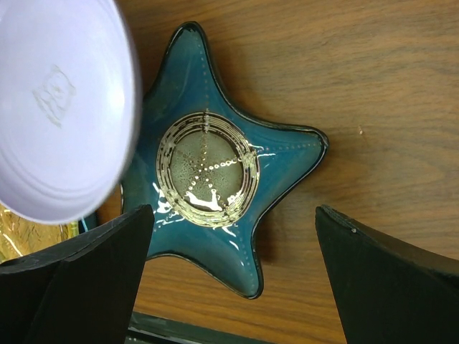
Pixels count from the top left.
<question>Is the arm lined up on the blue star-shaped plate seen at (215, 179), give or take 4.8 centimetres?</question>
<answer>no</answer>
<question>Is the fingertip distance to the lavender plate seen at (64, 107) shorter than 27 centimetres?</question>
<answer>yes</answer>
<question>In the approach direction, what's the distance between the fingertips and the blue star-shaped plate seen at (215, 179)?</question>
<answer>7.9 centimetres in the pointing direction.</answer>
